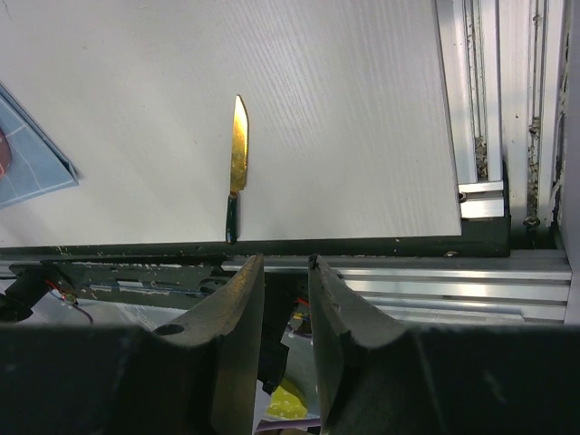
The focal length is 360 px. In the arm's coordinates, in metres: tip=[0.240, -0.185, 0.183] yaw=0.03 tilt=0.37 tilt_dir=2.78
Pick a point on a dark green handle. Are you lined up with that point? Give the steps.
Dark green handle: pixel (232, 199)
Where the gripper would land: (363, 95)
Error right in the image ≈ -0.124 m
Error up in the image ≈ -0.136 m
Image right, in the arm's axes = (cos(yaw), sin(yaw)) = (cos(0.03), sin(0.03)) = (1.000, 0.030)
Image up, in the arm's axes = (-sin(yaw), cos(yaw)) = (-0.030, 1.000)
Move = error right · image right + error up · image up = -0.124 · (1.000, 0.030) + (-0.136) · (-0.030, 1.000) = (-0.120, -0.140) m
Goal = tip + move = (0.240, -0.185) + (-0.120, -0.140) = (0.120, -0.325) m
Length of the move = √((-0.120)² + (-0.140)²) = 0.184 m
Lined up (within 0.02 m)? 0.184 ≥ 0.02, so no
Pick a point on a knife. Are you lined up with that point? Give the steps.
Knife: pixel (238, 169)
Where the gripper would land: (363, 95)
Error right in the image ≈ -0.114 m
Error up in the image ≈ -0.096 m
Image right, in the arm's axes = (cos(yaw), sin(yaw)) = (cos(0.03), sin(0.03)) = (1.000, 0.030)
Image up, in the arm's axes = (-sin(yaw), cos(yaw)) = (-0.030, 1.000)
Move = error right · image right + error up · image up = -0.114 · (1.000, 0.030) + (-0.096) · (-0.030, 1.000) = (-0.111, -0.099) m
Goal = tip + move = (0.240, -0.185) + (-0.111, -0.099) = (0.129, -0.284) m
Length of the move = √((-0.111)² + (-0.099)²) = 0.149 m
Lined up (within 0.02 m)? 0.149 ≥ 0.02, so no
